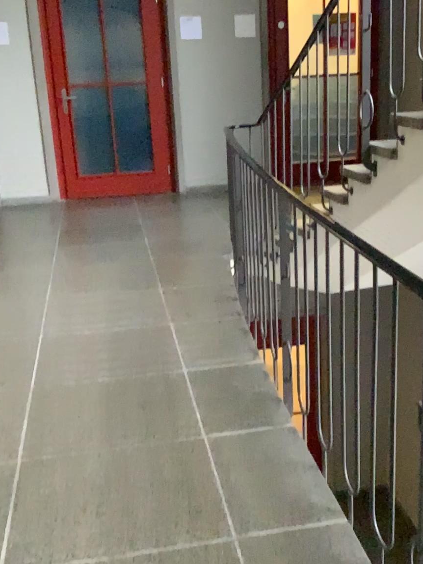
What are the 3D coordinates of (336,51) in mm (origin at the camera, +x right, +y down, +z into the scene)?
(673, -1240, 4215)

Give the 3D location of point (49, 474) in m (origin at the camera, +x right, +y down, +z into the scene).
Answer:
(-0.57, 0.68, 2.81)

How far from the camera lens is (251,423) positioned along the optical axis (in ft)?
10.3

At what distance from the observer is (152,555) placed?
233cm

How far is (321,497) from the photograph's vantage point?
8.53 ft

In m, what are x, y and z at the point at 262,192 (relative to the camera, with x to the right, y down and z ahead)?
(0.22, -0.39, 3.36)

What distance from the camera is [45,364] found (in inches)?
152

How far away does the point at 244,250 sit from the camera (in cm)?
352

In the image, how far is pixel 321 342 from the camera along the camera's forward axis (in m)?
2.66

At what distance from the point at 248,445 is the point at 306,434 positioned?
0.75ft

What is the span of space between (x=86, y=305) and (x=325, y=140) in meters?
1.70

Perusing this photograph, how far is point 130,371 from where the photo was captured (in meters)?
3.71

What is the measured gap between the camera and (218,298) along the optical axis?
472cm

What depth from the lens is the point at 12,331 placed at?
432cm
